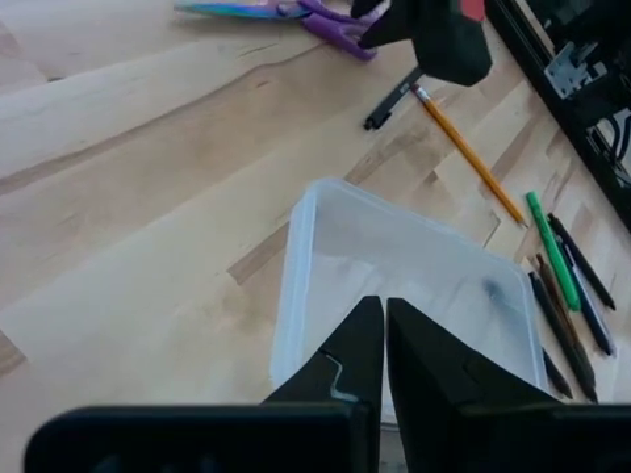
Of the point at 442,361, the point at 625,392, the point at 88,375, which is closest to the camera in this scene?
the point at 442,361

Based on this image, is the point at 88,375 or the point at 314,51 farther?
the point at 314,51

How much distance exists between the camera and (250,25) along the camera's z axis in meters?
0.34

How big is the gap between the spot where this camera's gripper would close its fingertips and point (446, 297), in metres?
0.25

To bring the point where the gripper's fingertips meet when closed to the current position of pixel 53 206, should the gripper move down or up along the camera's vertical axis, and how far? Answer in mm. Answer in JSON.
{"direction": "up", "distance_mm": 35}

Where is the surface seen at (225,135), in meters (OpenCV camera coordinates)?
(-0.058, -0.066, 0.284)

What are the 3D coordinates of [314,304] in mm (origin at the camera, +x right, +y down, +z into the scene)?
(0, 43, 269)

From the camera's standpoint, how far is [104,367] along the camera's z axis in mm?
200

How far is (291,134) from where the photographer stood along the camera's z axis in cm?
31.6

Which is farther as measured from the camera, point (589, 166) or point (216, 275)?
point (589, 166)

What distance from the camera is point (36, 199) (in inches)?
8.33

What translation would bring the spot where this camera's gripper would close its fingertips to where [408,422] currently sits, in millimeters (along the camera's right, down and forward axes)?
(0, 16, -27)

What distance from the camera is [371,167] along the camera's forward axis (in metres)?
0.35

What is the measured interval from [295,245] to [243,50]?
0.524ft

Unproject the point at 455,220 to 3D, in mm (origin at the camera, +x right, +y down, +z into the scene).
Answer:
(130, -15, 386)

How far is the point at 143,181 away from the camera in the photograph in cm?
24.3

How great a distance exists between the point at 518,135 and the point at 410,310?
51.5 centimetres

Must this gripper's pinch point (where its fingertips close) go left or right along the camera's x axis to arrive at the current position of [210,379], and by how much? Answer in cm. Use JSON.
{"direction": "left", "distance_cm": 7.1}

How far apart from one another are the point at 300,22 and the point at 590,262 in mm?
450

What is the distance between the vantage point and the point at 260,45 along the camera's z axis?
1.101 feet

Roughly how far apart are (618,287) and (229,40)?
0.56m

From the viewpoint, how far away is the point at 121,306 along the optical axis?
213 mm

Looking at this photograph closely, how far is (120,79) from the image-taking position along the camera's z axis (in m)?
0.26

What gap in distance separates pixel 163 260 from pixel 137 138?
0.07 m

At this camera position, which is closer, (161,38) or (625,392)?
(161,38)

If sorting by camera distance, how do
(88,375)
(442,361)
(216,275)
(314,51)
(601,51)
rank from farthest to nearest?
(601,51), (314,51), (216,275), (88,375), (442,361)

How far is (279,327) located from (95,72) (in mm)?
180
